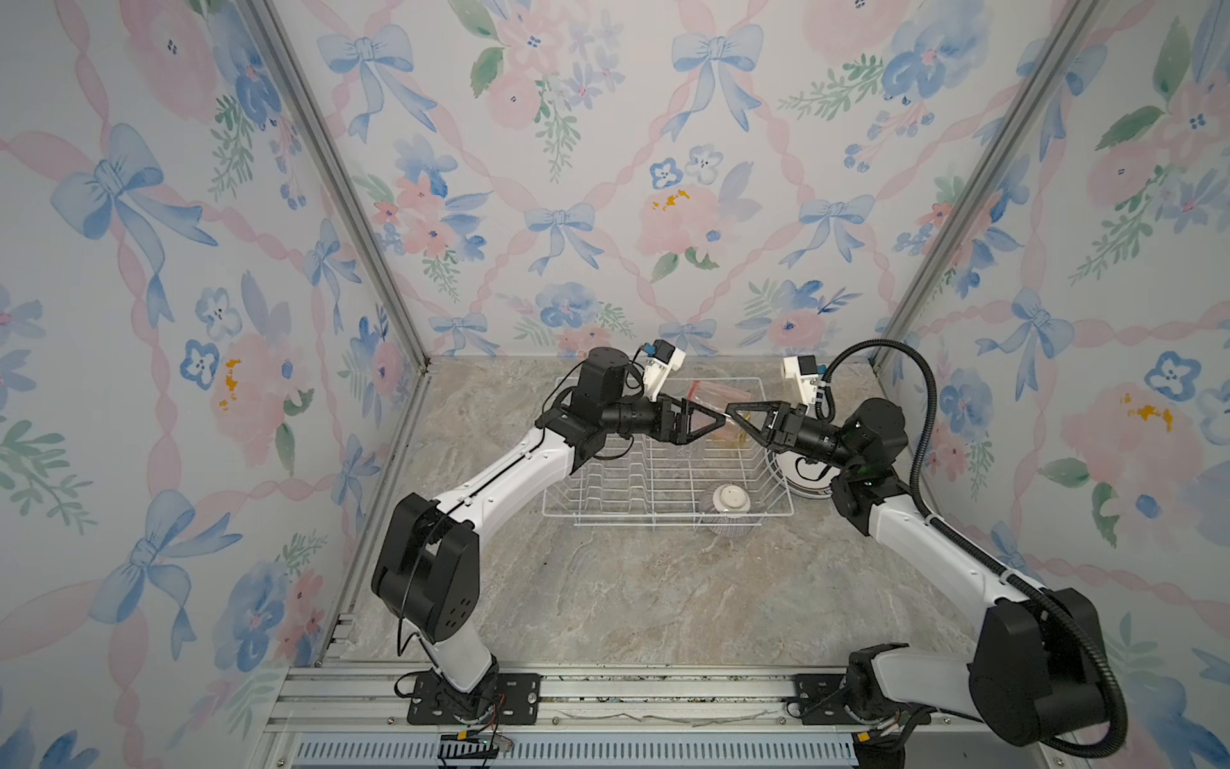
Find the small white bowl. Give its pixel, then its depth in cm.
(728, 498), 90.2 cm
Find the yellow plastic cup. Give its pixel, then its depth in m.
(737, 439), 0.709 m
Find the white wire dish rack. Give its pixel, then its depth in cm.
(728, 468), 102.7 cm
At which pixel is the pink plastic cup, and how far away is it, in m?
(712, 395), 1.166 m
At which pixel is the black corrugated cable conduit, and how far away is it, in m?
(1013, 578), 0.455 m
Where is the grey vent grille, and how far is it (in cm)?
(344, 751), 71.7 cm
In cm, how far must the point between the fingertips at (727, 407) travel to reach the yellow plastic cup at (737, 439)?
5.0
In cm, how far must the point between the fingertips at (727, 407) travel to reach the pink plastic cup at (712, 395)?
45.4
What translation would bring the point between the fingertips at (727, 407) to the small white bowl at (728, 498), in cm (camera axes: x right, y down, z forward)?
4.3, 17.0, 18.4
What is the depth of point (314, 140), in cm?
81.9
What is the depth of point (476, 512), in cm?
48.4
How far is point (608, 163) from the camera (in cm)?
89.9
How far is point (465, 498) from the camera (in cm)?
49.6
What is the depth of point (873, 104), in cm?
81.5
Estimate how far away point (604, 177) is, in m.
0.919
